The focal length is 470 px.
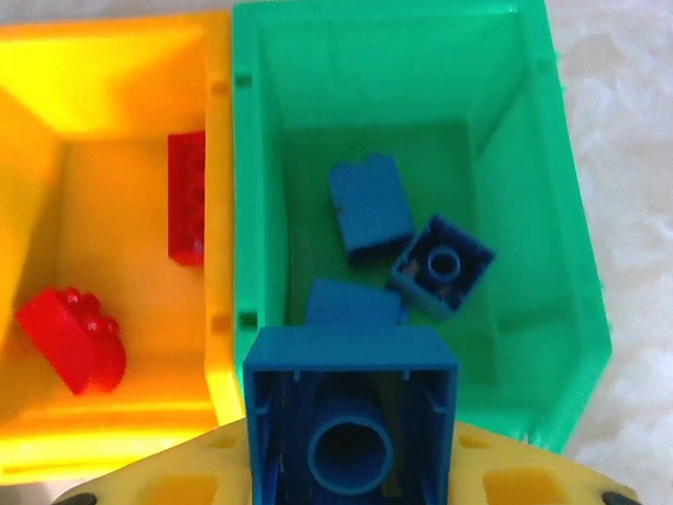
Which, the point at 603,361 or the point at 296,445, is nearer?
the point at 296,445

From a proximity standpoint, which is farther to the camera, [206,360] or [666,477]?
[666,477]

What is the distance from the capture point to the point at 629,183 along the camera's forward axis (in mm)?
244

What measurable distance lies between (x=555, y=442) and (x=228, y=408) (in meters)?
0.125

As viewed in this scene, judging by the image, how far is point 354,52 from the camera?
0.198 metres

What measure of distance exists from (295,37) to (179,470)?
16.8 cm

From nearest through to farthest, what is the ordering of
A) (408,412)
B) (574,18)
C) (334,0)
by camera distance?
(408,412), (334,0), (574,18)

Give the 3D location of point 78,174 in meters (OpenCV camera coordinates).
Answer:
(-0.139, -0.042, 0.250)

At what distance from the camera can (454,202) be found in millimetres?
241

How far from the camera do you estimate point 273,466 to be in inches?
2.97

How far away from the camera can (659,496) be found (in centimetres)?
20.7

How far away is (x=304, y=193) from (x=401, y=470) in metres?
0.178

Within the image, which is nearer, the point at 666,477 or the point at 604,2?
the point at 666,477

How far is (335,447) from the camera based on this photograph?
0.081 m

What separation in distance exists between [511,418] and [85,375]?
17.5 cm

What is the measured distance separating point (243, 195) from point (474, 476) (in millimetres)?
121

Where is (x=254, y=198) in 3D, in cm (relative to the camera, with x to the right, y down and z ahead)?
(-2.8, -1.9, 16.2)

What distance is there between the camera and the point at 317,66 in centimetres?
20.6

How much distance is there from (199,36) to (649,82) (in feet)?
0.782

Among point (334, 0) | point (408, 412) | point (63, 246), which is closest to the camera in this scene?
point (408, 412)

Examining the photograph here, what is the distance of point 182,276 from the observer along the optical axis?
0.770 ft

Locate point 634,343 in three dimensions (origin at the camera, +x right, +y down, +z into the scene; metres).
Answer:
(0.145, 0.044, 0.224)

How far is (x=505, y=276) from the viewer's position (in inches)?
8.15
